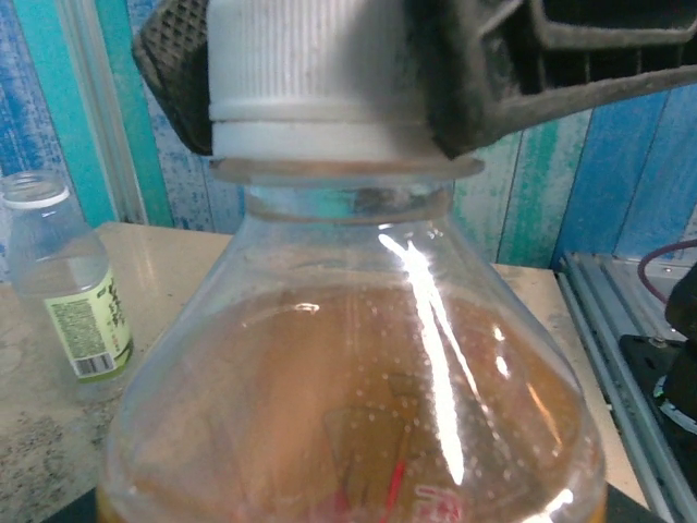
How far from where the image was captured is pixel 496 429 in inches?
2.39

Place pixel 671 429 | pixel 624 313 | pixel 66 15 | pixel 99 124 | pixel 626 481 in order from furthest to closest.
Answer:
1. pixel 99 124
2. pixel 66 15
3. pixel 624 313
4. pixel 671 429
5. pixel 626 481

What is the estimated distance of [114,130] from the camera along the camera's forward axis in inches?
26.88

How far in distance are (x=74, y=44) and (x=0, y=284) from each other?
14.26 inches

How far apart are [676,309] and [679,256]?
0.357 metres

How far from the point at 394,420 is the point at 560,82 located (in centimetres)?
5.3

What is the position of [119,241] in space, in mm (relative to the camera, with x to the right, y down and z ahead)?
(-356, -32, 650)

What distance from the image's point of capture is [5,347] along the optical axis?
1.440ft

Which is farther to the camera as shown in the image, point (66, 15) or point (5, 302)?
point (66, 15)

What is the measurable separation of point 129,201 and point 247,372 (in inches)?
30.59

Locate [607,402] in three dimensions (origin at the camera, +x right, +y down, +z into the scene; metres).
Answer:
(0.237, 0.130, 0.389)

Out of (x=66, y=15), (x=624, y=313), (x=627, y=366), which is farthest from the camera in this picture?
(x=66, y=15)

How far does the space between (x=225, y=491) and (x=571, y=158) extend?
24.84 inches

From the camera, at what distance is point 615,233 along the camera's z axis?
615mm

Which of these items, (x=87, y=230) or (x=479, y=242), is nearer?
(x=87, y=230)

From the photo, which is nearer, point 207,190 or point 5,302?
point 5,302

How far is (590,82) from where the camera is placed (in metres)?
0.064

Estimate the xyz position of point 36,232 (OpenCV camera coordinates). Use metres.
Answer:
(-0.223, -0.021, 0.298)

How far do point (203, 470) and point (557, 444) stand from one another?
2.00 inches

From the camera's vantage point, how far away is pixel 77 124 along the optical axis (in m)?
0.650

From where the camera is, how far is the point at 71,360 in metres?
0.346

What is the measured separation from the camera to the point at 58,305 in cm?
31.9

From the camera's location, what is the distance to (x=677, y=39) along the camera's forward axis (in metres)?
0.075
